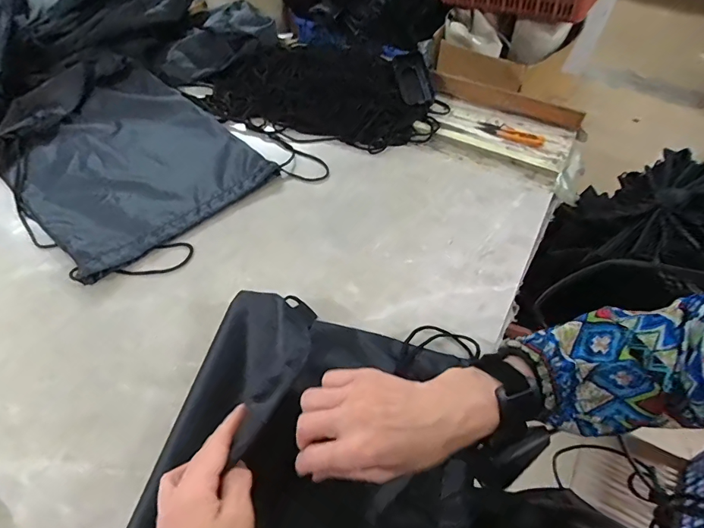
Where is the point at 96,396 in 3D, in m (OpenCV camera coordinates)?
(-0.246, 0.127, 0.410)

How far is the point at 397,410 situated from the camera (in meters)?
0.311

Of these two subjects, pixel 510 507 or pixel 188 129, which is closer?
pixel 510 507

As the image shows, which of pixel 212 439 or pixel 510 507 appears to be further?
pixel 510 507

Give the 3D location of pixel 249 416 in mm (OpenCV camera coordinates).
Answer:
(-81, 121, 338)

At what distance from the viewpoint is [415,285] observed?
0.490m

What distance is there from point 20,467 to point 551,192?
2.156ft

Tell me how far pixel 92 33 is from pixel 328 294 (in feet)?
2.097

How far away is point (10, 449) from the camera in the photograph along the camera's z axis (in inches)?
14.85

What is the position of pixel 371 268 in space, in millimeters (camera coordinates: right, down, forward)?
(23, 5, 503)

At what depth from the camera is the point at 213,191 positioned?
57.1 cm

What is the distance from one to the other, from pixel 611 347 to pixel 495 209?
0.272 metres

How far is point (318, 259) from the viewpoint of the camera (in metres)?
0.506

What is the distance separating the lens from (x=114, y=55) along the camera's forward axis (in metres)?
0.703

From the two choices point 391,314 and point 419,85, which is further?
point 419,85

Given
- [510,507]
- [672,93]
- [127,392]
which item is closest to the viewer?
[127,392]

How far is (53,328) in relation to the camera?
0.449 meters

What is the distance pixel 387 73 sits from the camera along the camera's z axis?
0.667 m

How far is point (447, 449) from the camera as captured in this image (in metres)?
0.308

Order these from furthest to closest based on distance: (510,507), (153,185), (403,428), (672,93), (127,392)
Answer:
(672,93) → (153,185) → (510,507) → (127,392) → (403,428)

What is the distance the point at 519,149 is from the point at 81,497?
2.130ft

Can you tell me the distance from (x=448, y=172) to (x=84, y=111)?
57.8 centimetres

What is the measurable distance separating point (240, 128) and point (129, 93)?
20.7 cm
